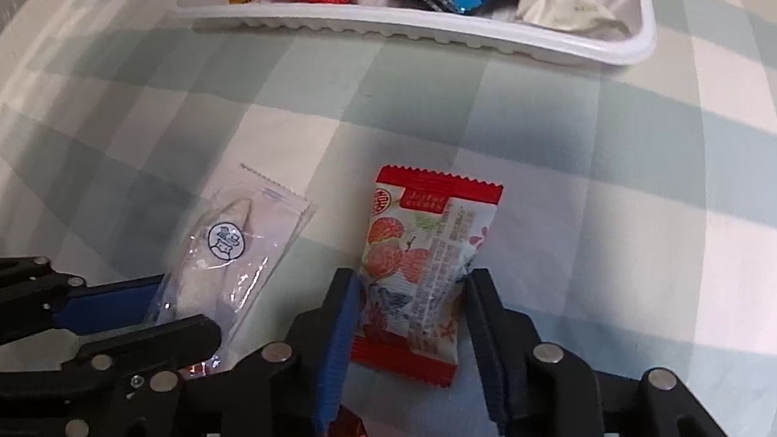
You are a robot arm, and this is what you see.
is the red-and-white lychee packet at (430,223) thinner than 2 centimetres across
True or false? False
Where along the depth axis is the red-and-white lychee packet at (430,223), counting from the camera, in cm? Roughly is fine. 12 centimetres
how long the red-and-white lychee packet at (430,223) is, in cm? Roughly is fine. 7 centimetres
